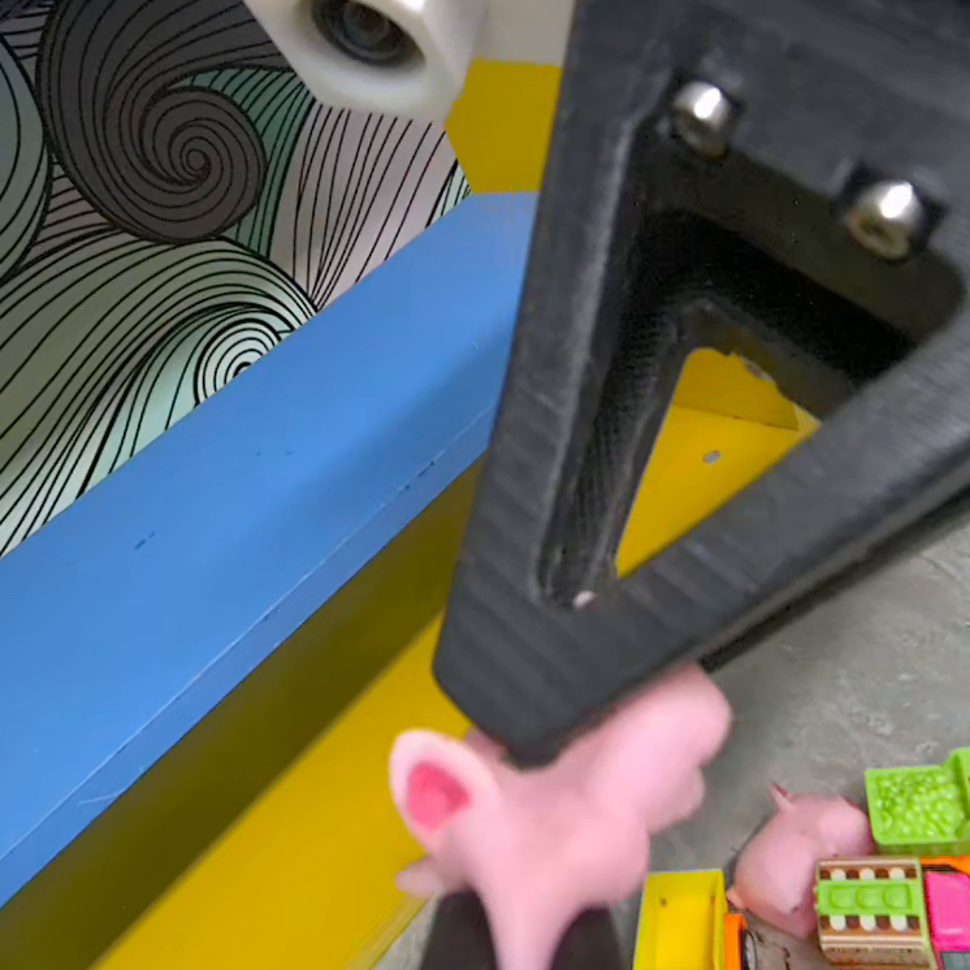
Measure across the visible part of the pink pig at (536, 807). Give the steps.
Physical size ≈ 2.7 cm
Endpoints: (425, 730), (641, 880)
Apparent size = √((641 - 425)² + (880 - 730)²) = 263 px
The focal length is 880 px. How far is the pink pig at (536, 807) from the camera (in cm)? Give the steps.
Depth = focal length · physical size / apparent size = 880 · 2.7 / 263 = 9.0 cm
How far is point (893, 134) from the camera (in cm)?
8.4
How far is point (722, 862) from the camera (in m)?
0.31
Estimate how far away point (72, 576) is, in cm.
36.2
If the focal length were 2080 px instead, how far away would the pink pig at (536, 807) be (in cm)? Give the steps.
Depth = focal length · physical size / apparent size = 2080 · 2.7 / 263 = 21.4 cm
